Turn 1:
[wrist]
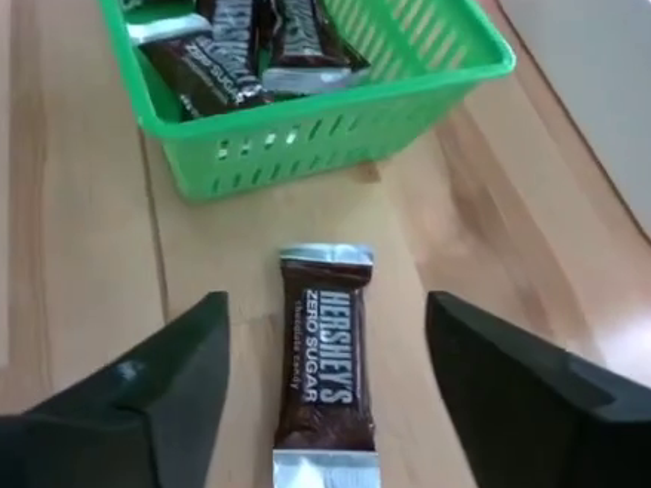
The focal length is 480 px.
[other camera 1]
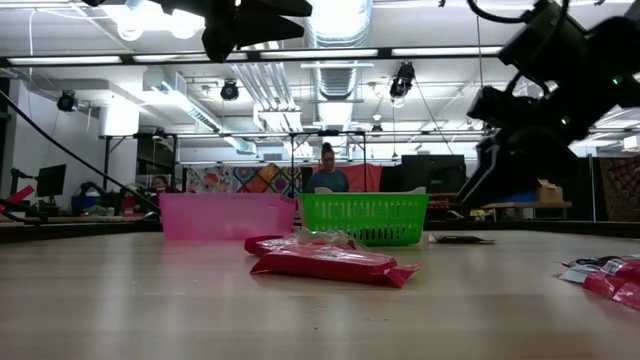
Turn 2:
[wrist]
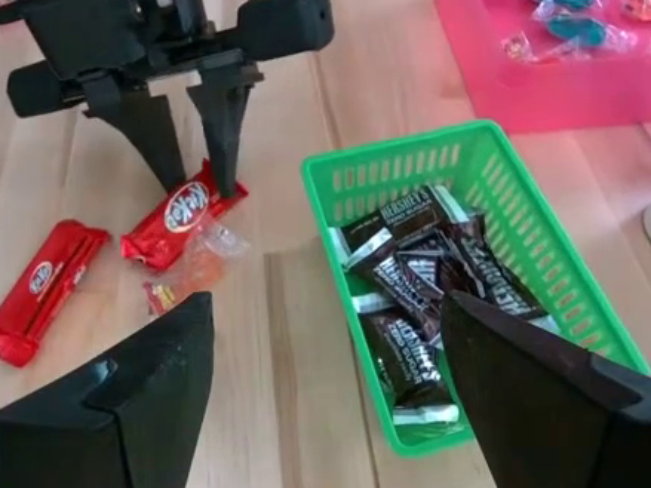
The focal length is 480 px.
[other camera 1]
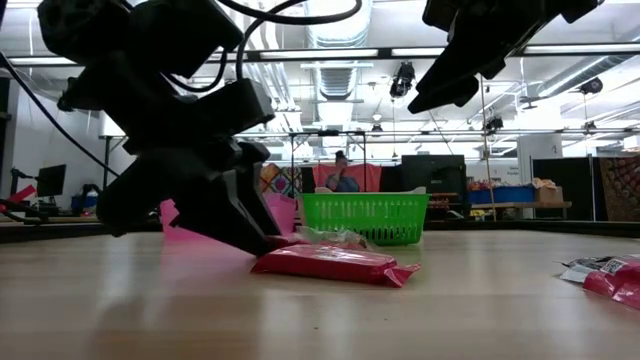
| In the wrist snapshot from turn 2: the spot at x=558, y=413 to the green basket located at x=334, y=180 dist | 20.8 centimeters |
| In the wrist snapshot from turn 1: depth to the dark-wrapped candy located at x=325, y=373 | 14.4 centimeters |
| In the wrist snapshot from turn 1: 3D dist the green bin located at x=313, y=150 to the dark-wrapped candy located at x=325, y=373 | 6.9 centimeters |
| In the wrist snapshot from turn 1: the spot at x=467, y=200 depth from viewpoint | 19.5 centimeters |
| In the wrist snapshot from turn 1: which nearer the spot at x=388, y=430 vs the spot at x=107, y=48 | the spot at x=388, y=430 |
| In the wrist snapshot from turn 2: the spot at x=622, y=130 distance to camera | 34.2 centimeters |
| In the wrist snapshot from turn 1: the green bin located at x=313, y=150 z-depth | 15.6 centimeters |
